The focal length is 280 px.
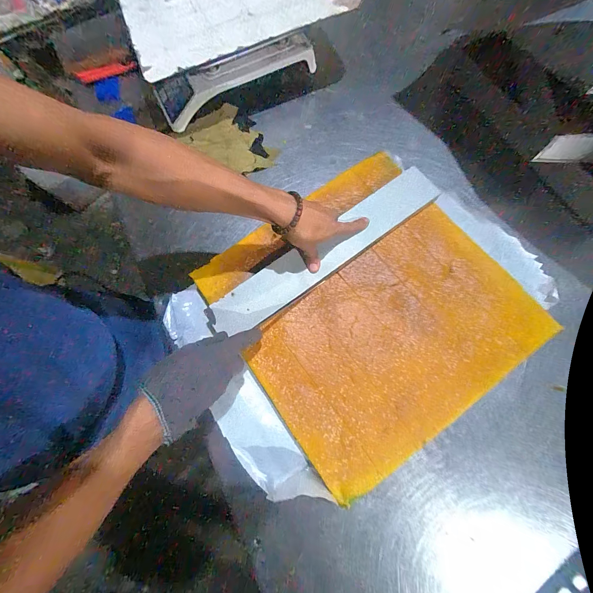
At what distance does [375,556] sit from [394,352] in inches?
11.22

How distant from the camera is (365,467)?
0.39m

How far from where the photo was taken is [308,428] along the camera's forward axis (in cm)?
41.0

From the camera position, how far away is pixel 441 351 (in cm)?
43.1

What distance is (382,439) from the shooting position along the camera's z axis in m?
0.40

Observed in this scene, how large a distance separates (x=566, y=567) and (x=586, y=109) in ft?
2.04

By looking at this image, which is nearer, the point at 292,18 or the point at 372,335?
the point at 372,335

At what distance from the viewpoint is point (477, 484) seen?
0.41 m

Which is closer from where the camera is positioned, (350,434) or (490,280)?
(350,434)

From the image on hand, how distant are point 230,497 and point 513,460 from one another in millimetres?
420

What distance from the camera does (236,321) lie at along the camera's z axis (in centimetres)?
44.2

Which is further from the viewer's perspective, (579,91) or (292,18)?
(292,18)

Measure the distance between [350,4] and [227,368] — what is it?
671 mm

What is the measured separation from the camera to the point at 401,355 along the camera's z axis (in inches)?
16.99

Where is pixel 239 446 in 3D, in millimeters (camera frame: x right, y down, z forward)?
(-89, 235, 437)

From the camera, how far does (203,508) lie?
38.1cm

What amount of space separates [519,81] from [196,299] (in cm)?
61.6

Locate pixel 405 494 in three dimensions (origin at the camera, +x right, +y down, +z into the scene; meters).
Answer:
(0.161, 0.294, 0.414)

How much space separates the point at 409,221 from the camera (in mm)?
482

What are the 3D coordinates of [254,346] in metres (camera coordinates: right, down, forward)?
(-0.068, 0.080, 0.450)

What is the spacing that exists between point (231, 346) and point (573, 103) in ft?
2.02
